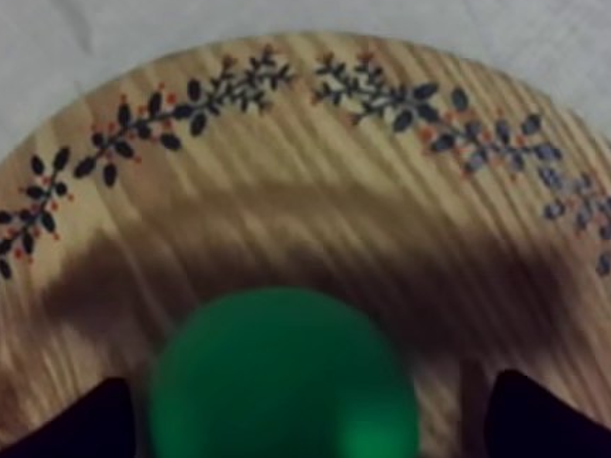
Where along the depth axis is the surface at column 428, row 80, counting from the camera in m?
About 0.168 m.

How long would a straight line from the surface at column 428, row 80 to the surface at column 447, row 17 be in m?
About 0.031 m.

Measure the straight-line distance from the surface at column 17, row 64 to the surface at column 528, row 333. Use m.
About 0.223 m.

What's the range from the camera to the surface at column 528, row 333 in m?
About 0.157 m.

